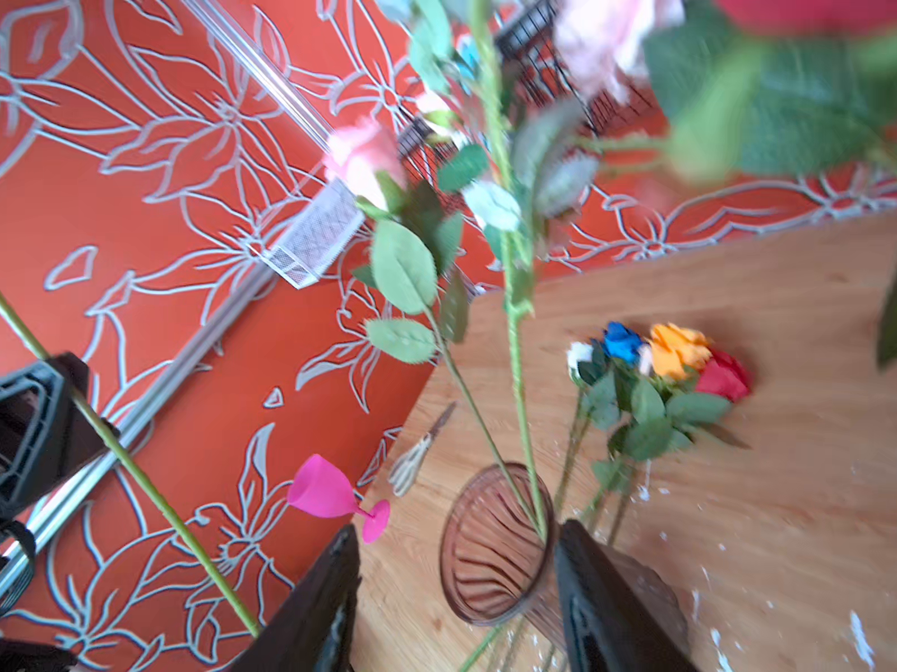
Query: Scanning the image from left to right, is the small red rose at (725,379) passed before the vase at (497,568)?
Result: no
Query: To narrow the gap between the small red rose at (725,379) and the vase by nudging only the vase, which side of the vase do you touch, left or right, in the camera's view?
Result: left
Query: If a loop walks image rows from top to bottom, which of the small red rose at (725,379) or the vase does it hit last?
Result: the vase
